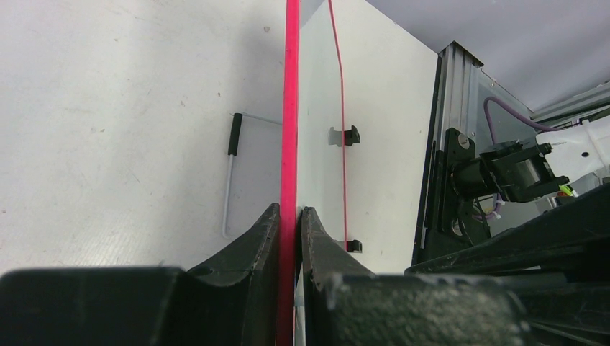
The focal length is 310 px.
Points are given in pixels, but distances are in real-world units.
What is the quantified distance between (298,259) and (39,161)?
0.32 meters

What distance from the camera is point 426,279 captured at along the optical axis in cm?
3.3

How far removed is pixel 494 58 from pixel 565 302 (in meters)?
0.69

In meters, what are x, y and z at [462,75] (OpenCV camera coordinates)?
(0.326, -0.208, 0.634)

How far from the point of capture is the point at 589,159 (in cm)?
37.6

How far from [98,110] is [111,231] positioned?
4.85 inches

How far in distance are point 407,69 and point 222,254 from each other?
557mm

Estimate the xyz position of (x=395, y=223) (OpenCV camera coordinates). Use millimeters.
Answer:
(135, 68, 458)

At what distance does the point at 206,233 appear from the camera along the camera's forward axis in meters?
0.33

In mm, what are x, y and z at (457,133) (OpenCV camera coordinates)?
(283, -79, 566)

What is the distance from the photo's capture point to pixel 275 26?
44.5 cm

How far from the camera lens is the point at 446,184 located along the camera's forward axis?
1.689 ft

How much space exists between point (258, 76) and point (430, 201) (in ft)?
1.07

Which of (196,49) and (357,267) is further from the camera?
(196,49)

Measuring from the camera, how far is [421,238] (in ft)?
1.55

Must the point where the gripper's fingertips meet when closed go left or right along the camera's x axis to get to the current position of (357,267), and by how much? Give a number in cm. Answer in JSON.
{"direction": "right", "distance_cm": 1.8}

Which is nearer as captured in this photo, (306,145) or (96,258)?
(306,145)

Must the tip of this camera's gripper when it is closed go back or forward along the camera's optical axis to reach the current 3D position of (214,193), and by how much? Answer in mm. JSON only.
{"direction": "forward", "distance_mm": 199}

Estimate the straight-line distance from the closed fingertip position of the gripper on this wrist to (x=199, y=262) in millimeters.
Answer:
215

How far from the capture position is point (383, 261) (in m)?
0.43

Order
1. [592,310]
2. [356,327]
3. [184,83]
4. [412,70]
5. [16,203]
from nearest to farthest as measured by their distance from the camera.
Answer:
[356,327] → [592,310] → [16,203] → [184,83] → [412,70]

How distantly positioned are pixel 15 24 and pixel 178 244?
0.27m

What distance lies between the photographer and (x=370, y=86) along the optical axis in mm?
502

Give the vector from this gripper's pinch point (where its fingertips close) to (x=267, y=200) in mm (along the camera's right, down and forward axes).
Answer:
(-38, 12, 225)

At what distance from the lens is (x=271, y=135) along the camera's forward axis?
0.40 m

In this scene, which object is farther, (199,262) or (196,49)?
(196,49)

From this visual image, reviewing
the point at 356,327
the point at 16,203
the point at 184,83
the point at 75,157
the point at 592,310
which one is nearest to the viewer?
the point at 356,327
